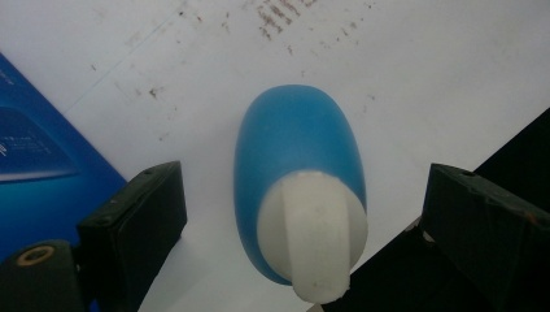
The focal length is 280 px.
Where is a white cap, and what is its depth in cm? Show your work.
Location: (311, 217)
Endpoints: (291, 281), (332, 177)
Span in the image = √((332 − 291)² + (281 − 177)²) = 112 px
True span ≈ 3.1 cm
Distance = focal length × true span / span in the image = 280 × 3.1 / 112 = 7.8 cm
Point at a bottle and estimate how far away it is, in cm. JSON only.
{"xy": [300, 198], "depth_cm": 7.8}
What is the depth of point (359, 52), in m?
0.262
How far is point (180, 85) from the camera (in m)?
0.259
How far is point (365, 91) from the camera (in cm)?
26.6
